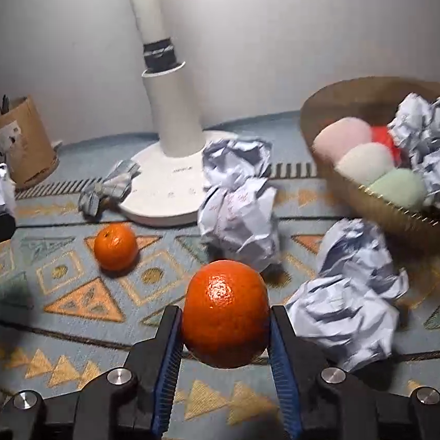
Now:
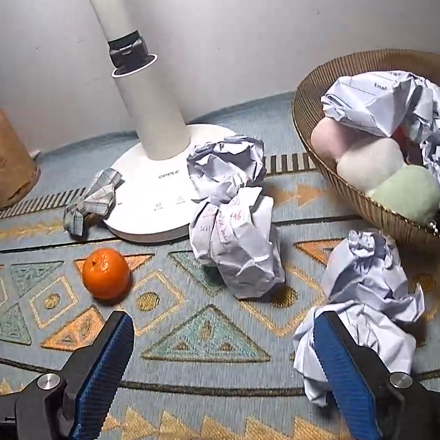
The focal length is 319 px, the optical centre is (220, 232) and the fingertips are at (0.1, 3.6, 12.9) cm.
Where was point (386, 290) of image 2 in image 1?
[372, 267]
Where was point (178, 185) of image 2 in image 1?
[191, 178]
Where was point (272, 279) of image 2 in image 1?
[269, 256]
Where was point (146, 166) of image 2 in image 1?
[162, 162]
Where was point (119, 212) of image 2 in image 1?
[133, 199]
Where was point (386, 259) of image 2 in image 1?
[373, 242]
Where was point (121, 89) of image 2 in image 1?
[148, 88]
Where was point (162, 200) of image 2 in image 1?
[174, 190]
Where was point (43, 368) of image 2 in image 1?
[42, 330]
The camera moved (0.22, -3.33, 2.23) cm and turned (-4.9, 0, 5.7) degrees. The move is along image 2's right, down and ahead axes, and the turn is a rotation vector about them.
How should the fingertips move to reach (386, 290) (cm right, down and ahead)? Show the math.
Match in image 1: (372, 267)
Lens distortion: significant, but it mostly cancels in the depth
With the camera's turn undone = (372, 267) rotated by (4.9, 0, -5.7) degrees = (373, 224)
Disparity in y = 224 − 290 = -66 px
Pixels from centre = 224 − 232 = -8 px
Depth = (focal length × move down − pixels from centre × move ahead) / disparity = (319 × (-3.33) − (-8) × 2.23) / (-66) = (-1062.27 − (-17.84)) / (-66) = -1044.43 / (-66) = 15.8 cm
Right of the camera ≈ 9.2 cm
Down from the camera ≈ 3.2 cm
Offset = (right, down, depth) − fingertips = (9.2, 3.2, 15.8) − (0.1, 3.6, 12.9) = (9.1, -0.4, 2.9) cm
Between the fingers? no
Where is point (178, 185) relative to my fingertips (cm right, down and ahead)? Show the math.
Match in image 1: (191, 178)
Lens distortion: small
With the camera's turn undone = (191, 178) rotated by (4.9, 0, -5.7) degrees = (184, 153)
Disparity in y = 153 − 185 = -32 px
Pixels from centre = 153 − 232 = -79 px
Depth = (focal length × move down − pixels from centre × move ahead) / disparity = (319 × (-3.33) − (-79) × 2.23) / (-32) = (-1062.27 − (-176.17)) / (-32) = -886.1 / (-32) = 27.7 cm
Right of the camera = (x − centre x) × depth / focal length = (178 − 220) × 27.7 / 319 = -3.6 cm
Down from the camera = (y − centre y) × depth / focal length = (185 − 232) × 27.7 / 319 = -4.1 cm
Offset = (right, down, depth) − fingertips = (-3.6, -4.1, 27.7) − (0.1, 3.6, 12.9) = (-3.7, -7.7, 14.8) cm
Between the fingers? no
